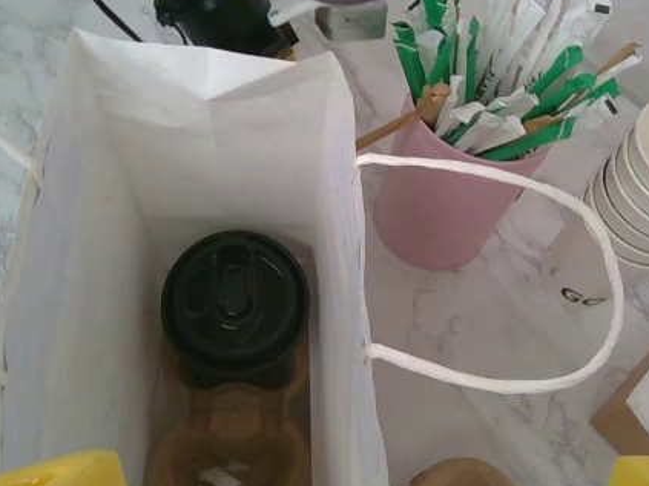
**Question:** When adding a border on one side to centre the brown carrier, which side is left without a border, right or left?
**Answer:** right

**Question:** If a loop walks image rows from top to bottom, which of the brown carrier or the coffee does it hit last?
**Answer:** the brown carrier

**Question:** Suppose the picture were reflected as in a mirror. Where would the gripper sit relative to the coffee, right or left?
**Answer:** left

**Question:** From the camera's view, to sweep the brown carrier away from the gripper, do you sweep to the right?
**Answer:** no

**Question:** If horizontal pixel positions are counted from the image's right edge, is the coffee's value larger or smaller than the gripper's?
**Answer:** larger

